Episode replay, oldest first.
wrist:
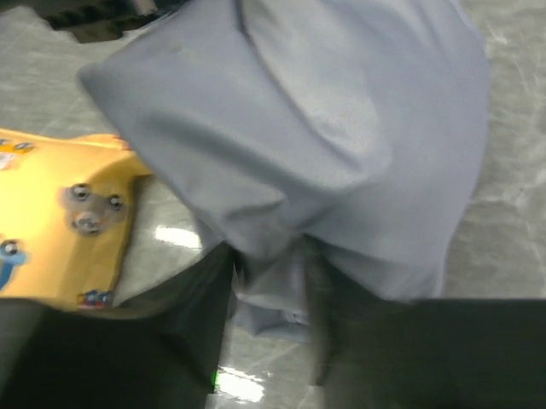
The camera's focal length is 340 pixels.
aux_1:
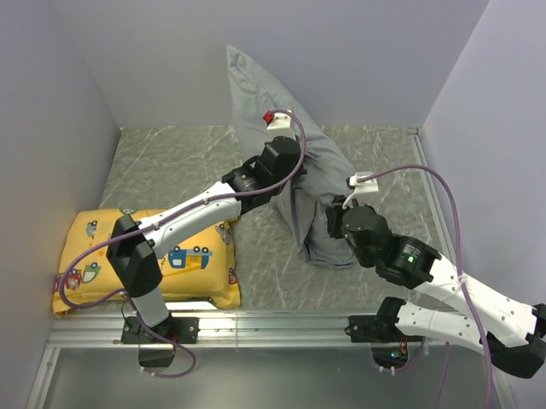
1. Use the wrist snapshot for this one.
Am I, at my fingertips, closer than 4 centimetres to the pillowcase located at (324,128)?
no
